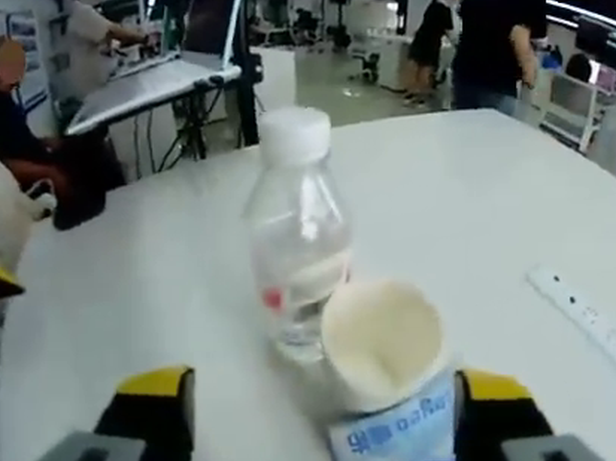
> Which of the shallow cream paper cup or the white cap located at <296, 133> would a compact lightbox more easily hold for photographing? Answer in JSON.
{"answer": "the white cap"}
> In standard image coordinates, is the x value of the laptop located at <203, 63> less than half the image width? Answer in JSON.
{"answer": "yes"}
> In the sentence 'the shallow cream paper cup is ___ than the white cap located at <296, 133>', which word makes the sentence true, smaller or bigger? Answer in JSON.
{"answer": "bigger"}
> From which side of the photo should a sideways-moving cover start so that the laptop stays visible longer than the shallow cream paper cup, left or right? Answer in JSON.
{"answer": "right"}
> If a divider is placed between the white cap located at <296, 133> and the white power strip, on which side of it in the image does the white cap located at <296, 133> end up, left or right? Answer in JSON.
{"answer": "left"}
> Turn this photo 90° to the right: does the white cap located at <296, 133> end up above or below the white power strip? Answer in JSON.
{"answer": "above"}
